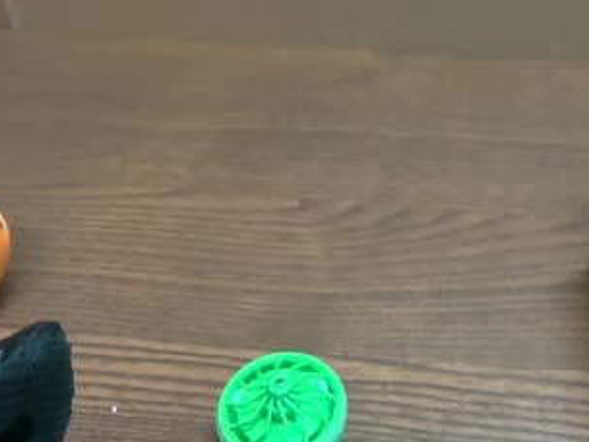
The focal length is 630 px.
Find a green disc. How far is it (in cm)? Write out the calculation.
Pixel: (283, 408)
Edge pixels: (217, 414), (345, 414)
Span in pixels = 345 - 217 = 128 px
Actual span ~ 4.9 cm
Depth = focal length * actual span / span in pixels = 630 * 4.9 / 128 = 24.1 cm
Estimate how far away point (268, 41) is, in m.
0.616
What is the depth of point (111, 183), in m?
0.411
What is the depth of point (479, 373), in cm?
29.1
